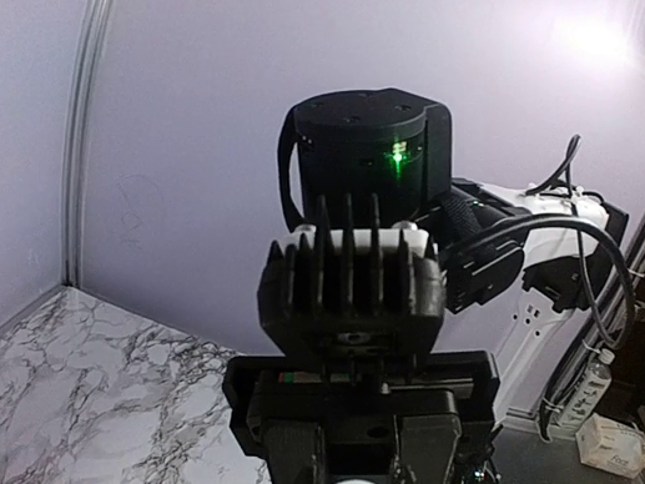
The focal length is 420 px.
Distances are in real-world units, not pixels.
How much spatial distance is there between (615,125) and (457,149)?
0.27 meters

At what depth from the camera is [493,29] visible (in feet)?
1.75

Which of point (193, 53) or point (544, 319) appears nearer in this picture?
point (544, 319)

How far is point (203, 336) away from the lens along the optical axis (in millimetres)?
785

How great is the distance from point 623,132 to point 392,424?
0.66 meters

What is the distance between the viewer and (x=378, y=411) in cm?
13.0

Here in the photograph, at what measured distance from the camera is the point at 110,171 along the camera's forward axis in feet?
2.33

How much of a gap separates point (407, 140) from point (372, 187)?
0.02m

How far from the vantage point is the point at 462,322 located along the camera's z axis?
69.7cm

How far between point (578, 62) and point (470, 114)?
19.6 cm

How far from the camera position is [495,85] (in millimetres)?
561

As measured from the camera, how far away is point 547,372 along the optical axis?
0.71 meters

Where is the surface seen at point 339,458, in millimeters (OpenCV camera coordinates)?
(6, 82, 145)

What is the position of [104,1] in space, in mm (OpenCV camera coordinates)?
(-386, -421, 592)

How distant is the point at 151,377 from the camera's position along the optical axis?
60.4cm

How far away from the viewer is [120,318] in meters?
0.71

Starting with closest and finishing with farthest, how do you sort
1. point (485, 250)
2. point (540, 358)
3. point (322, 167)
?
1. point (322, 167)
2. point (485, 250)
3. point (540, 358)

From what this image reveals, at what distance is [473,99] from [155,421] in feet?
2.15

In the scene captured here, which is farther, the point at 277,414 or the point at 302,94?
the point at 302,94

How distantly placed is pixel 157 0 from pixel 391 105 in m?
0.63

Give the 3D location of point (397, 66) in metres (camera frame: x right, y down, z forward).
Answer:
(0.107, -0.259, 0.578)

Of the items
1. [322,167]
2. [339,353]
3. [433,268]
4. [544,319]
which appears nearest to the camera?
[433,268]

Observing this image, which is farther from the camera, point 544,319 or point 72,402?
point 72,402
